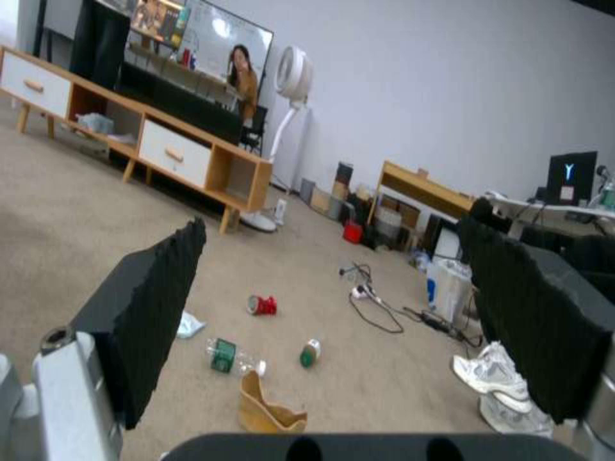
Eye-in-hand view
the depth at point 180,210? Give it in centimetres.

190.6 centimetres

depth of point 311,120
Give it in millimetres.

4670 millimetres

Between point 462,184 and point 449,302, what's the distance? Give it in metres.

2.973 metres

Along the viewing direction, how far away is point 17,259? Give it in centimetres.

91.8 centimetres

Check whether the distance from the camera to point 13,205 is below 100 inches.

Yes

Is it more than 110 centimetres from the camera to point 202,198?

Yes

